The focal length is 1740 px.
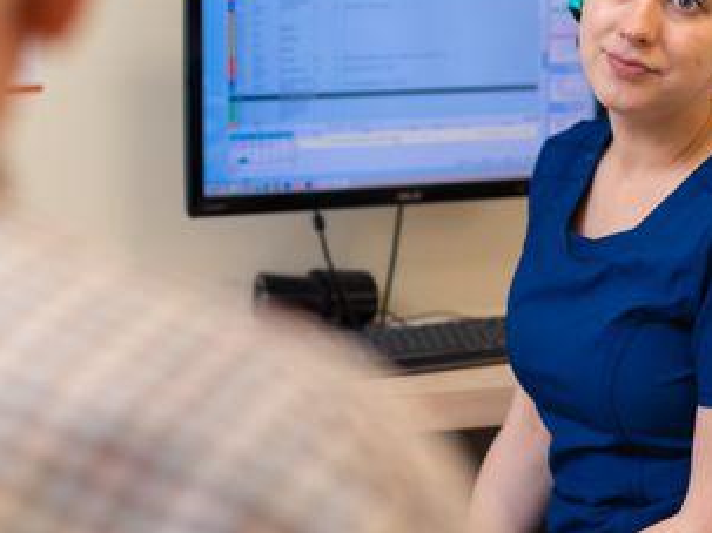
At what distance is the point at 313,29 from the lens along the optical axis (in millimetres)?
2379

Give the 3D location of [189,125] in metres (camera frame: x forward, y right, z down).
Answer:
(2.32, -0.22, -0.19)

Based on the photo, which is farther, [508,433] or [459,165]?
[459,165]

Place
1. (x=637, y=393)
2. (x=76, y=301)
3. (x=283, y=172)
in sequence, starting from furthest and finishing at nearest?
(x=283, y=172) > (x=637, y=393) > (x=76, y=301)

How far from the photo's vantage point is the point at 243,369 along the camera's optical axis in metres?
0.50

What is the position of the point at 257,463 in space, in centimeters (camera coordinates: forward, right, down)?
(47, -3, 5)

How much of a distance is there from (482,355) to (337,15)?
1.68 ft

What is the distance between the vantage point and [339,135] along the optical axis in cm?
241

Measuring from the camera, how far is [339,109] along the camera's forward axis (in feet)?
7.91

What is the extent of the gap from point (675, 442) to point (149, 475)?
1353 millimetres

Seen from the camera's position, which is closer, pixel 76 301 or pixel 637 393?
pixel 76 301

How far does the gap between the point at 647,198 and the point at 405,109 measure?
677 mm

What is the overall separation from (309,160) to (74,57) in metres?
0.35

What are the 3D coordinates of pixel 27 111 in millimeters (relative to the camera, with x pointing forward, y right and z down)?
(2366, -449, -212)

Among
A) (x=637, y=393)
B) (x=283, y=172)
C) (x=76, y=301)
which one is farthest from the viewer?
(x=283, y=172)

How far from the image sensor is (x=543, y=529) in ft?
6.58

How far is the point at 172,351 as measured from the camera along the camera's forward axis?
49 centimetres

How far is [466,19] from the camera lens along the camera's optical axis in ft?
8.10

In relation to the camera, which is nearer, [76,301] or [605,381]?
[76,301]

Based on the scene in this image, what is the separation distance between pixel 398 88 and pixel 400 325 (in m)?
0.34

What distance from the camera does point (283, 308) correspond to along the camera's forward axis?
95.5 inches

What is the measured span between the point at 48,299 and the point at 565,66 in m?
2.09

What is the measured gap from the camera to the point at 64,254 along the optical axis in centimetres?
51
